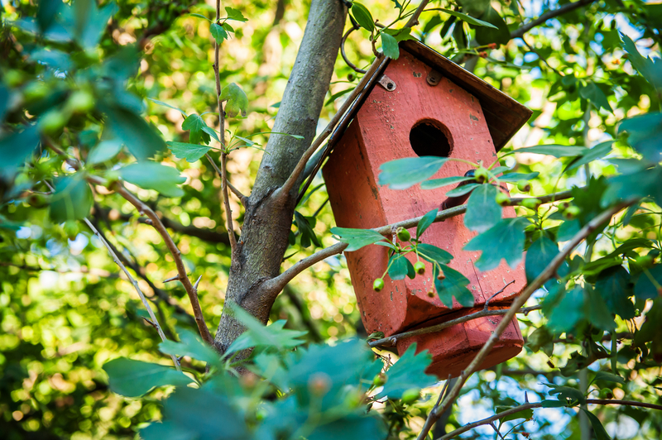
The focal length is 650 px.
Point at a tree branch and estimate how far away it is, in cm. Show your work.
Position in the image: (384, 231)
Endpoints: (262, 285), (570, 191)
Size in pixels = sqrt((570 - 262)**2 + (285 - 191)**2) = 322 px
Real size ~ 23.0 cm
Distance = focal length * real size / size in pixels = 650 * 23.0 / 322 = 46.4 cm
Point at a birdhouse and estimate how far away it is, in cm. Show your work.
Position in the image: (357, 199)
Endpoints: (410, 40), (442, 378)
Size in pixels = sqrt((442 - 410)**2 + (378 - 40)**2) = 340 px
Real size ~ 28.1 cm
Distance = focal length * real size / size in pixels = 650 * 28.1 / 340 = 53.7 cm
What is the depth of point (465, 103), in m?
0.56
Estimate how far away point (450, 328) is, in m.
0.47
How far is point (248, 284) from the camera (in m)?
0.49
